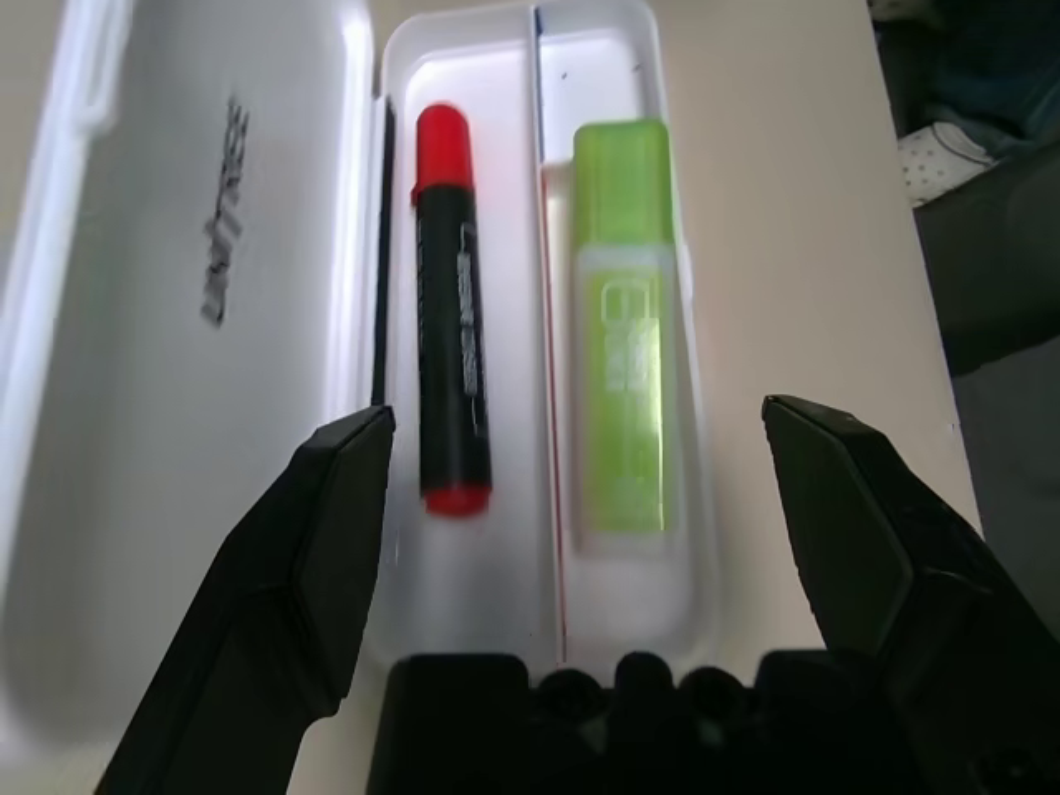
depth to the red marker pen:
16.6 centimetres
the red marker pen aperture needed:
1.6 centimetres
